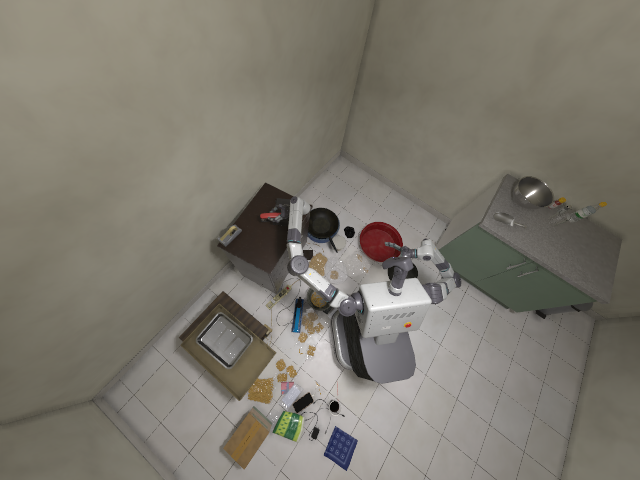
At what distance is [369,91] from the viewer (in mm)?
2131

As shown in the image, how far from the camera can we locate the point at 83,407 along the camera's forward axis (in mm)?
1626

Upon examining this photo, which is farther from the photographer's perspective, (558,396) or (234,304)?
(558,396)

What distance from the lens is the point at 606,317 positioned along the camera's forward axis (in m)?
2.321

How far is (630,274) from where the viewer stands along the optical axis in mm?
1903

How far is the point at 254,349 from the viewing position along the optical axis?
1748 mm

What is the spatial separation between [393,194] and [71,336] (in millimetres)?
2830

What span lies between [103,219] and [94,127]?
38.7 cm

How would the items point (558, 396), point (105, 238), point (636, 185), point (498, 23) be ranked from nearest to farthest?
point (105, 238) → point (498, 23) → point (636, 185) → point (558, 396)

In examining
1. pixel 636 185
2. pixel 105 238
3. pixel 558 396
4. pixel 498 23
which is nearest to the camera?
pixel 105 238

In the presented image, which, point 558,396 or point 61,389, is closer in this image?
point 61,389

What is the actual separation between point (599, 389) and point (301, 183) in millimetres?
3180

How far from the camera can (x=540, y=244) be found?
5.479 feet

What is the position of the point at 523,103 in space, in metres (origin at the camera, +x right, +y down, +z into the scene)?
(1.311, -0.879, 1.549)

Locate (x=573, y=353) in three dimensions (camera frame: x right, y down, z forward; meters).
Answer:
(2.383, 1.067, 2.260)

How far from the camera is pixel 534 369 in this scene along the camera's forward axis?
2172mm

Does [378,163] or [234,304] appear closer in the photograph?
[234,304]

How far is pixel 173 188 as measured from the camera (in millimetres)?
1194

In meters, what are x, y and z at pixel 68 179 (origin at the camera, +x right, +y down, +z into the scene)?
(-0.848, -0.204, 0.811)

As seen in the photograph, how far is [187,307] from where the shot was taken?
2073 millimetres

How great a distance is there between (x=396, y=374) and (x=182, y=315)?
177.7 cm

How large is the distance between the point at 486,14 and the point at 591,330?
2947mm

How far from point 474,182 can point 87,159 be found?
2.557 meters
